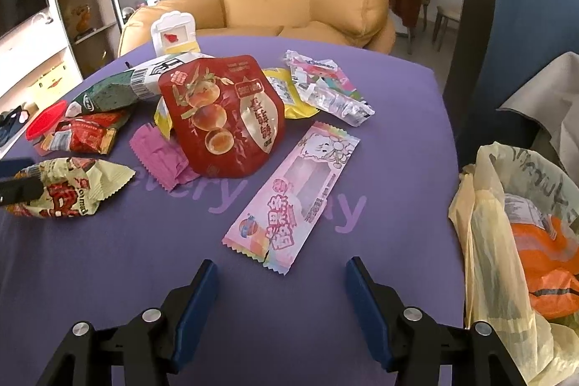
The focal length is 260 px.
[request] gripper aperture needed for the pink candy wrapper located at (272, 229)?
A. 14.6 cm
B. 7.3 cm
C. 3.7 cm
D. 29.2 cm
[reply] C.
[request] What's the distance from my viewpoint to the pink candy wrapper located at (272, 229)?
A. 8.2 cm
B. 5.0 cm
C. 13.5 cm
[reply] C.
